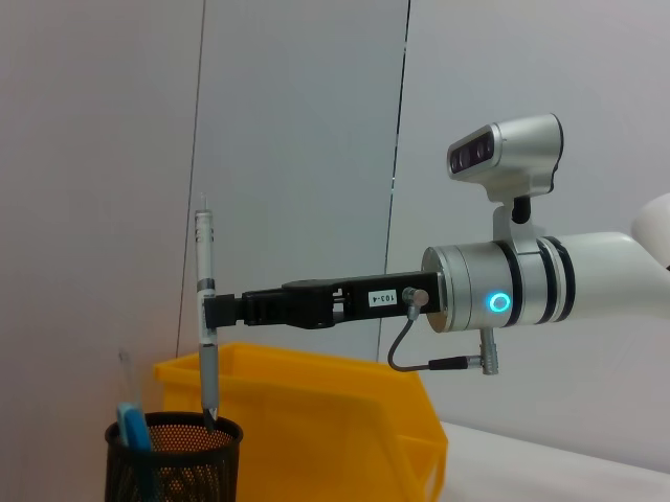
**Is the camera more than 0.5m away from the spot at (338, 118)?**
yes

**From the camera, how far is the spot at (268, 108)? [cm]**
65.4cm

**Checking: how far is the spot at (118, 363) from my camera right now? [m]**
0.516m

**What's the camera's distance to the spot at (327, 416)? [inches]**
18.1in

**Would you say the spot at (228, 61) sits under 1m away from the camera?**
yes

